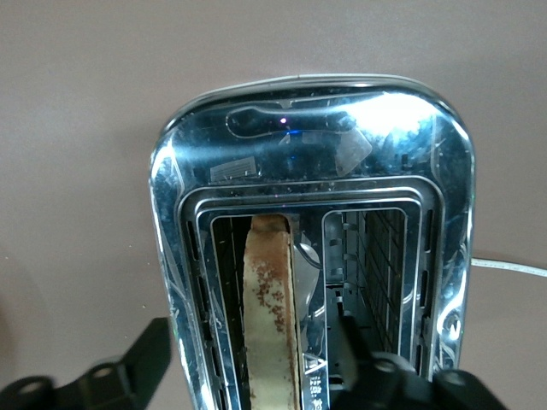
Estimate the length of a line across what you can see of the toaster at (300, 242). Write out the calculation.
True span ≈ 14.8 cm
Edges: (157, 242), (470, 242)
Span in pixels = 470 - 157 = 313 px
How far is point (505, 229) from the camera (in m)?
0.331
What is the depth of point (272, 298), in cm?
14.1
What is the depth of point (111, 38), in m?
0.303
